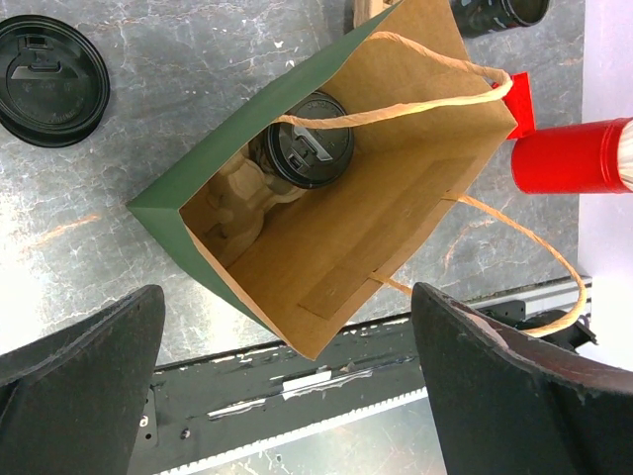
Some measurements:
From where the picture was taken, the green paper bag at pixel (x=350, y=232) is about 316 mm away.
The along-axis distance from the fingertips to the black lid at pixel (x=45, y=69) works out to 248 mm.
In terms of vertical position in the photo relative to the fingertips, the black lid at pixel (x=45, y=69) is further up.
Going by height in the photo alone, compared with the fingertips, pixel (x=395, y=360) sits lower.
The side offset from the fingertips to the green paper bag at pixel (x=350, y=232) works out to 46 mm right.
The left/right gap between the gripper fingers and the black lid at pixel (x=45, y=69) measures 198 mm left.
